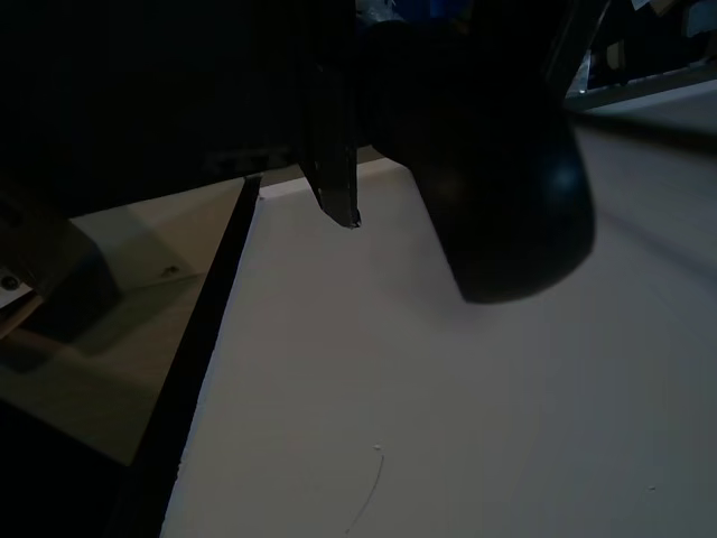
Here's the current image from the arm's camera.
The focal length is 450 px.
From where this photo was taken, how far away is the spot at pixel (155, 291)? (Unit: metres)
0.815 m
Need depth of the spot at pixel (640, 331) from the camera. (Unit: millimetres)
293 mm
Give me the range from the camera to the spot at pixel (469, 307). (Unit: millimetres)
349 mm
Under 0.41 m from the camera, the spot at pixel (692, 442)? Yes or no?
Yes
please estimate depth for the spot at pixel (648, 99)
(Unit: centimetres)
62.6 cm
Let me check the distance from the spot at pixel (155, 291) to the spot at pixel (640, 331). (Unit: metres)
0.771 m
